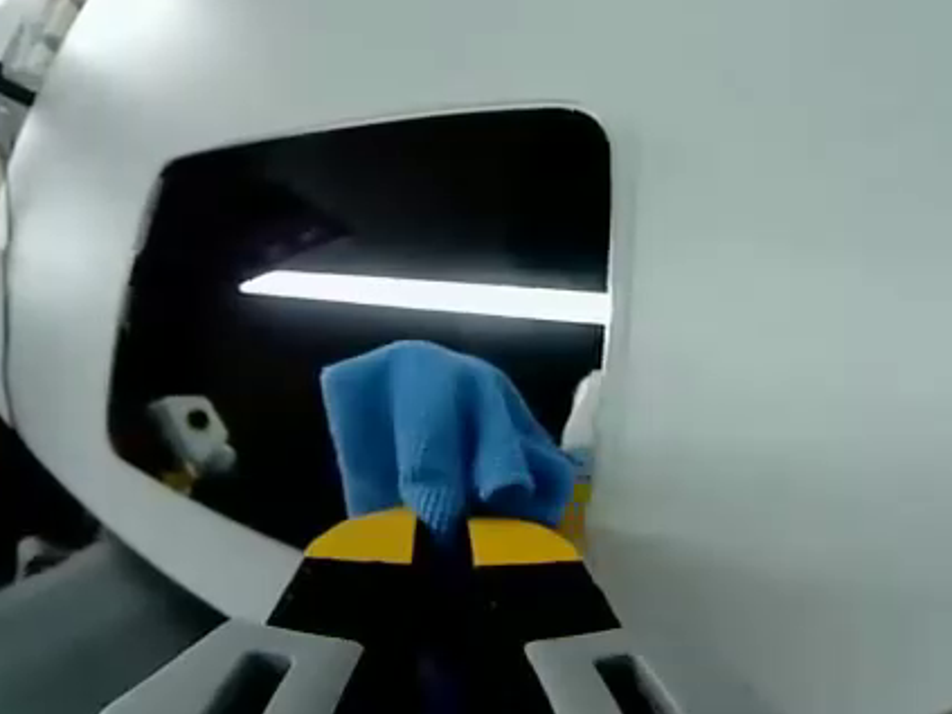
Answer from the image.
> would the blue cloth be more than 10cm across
no
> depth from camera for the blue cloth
about 10.6cm
